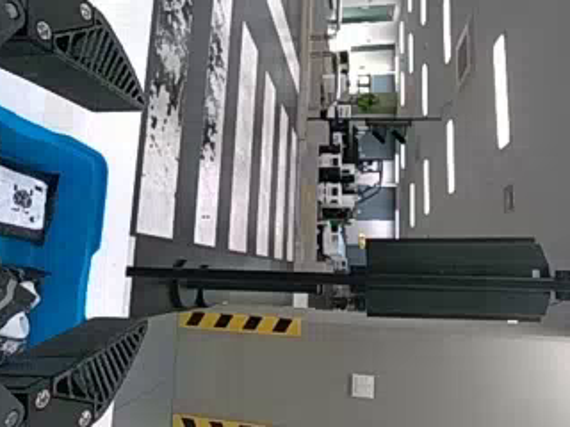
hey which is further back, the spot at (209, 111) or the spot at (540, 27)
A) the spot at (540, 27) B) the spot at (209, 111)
A
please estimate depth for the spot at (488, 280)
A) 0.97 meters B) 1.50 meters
B
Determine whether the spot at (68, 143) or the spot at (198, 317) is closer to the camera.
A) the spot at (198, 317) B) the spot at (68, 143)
B
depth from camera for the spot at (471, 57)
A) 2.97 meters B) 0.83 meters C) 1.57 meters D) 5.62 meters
D
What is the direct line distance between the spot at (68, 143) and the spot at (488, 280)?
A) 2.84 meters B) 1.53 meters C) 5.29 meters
B
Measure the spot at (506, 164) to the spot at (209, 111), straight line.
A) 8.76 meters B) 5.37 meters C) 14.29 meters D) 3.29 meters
D
